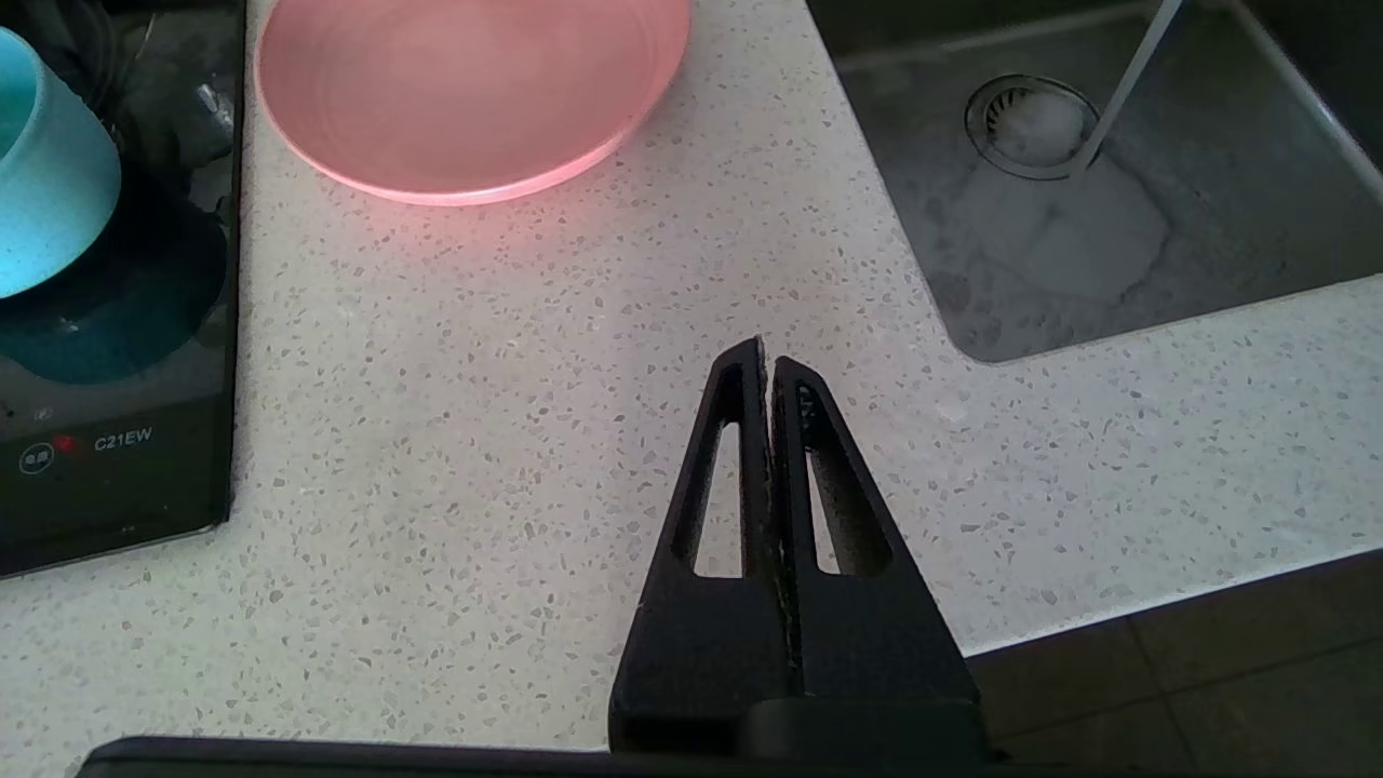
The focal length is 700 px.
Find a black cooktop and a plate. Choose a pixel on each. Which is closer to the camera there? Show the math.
Black cooktop: at (107, 455), depth: about 27.4 cm
Plate: at (465, 85), depth: about 34.6 cm
Comparison: 27.4 < 34.6
Closer: black cooktop
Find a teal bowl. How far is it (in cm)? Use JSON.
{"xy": [44, 185], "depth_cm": 28.6}
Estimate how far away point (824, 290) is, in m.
0.292
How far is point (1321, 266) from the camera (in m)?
0.296
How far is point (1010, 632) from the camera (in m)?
0.241
